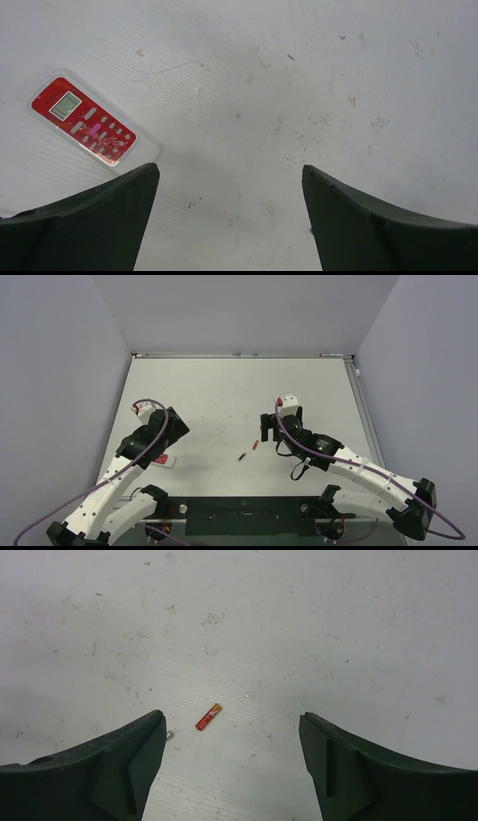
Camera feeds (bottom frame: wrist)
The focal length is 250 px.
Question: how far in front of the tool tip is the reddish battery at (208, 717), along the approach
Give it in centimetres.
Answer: about 9.7 centimetres

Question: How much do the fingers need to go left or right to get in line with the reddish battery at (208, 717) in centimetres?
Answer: 3.6 centimetres to the left

